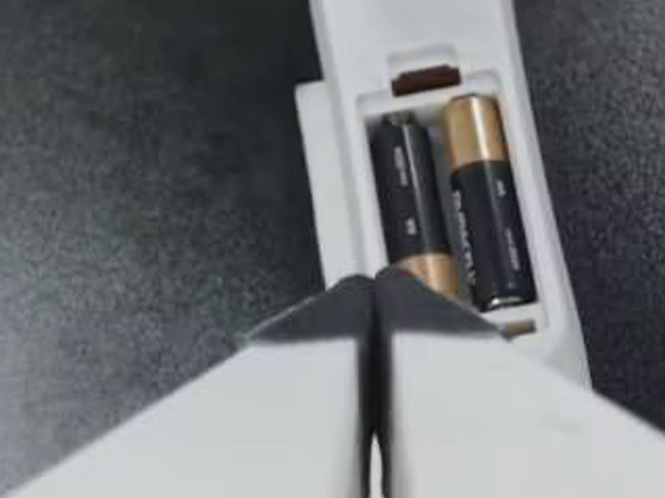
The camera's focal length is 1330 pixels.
Judging by the image, how wide do you think the battery at (486, 207) is in cm? Reply in plain English.
Close to 1.4 cm.
